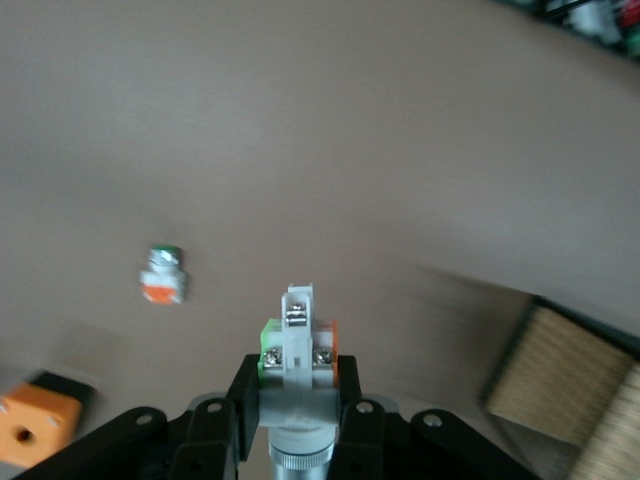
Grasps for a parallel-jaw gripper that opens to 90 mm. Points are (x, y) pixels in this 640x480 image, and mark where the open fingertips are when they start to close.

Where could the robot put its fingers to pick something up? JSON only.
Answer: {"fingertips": [[138, 271], [197, 274]]}

